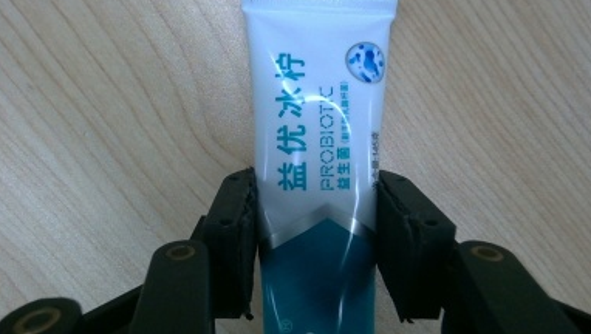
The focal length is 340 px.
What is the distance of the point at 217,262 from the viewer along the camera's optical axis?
69mm

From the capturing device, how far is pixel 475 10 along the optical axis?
11.0cm

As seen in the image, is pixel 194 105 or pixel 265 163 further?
pixel 194 105

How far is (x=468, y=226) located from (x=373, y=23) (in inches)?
2.89

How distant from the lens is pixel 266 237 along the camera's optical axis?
80mm

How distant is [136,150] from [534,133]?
130 millimetres

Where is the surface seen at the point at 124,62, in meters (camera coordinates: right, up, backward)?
(-0.055, 0.034, -0.107)

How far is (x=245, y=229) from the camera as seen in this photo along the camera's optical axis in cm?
7.3

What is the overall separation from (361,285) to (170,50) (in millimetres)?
91

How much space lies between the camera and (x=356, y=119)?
7.9 centimetres

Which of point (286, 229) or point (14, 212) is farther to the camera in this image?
point (14, 212)

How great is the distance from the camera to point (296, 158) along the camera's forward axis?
0.079 meters

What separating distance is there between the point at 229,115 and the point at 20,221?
7.8 centimetres

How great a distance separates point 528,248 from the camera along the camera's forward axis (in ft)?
0.370

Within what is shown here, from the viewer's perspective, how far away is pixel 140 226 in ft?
0.356

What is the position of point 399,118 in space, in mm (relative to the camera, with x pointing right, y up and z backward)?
(34, 16, -110)

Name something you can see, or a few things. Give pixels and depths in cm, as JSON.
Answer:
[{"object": "toothpaste tube", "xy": [319, 112], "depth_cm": 7.8}]
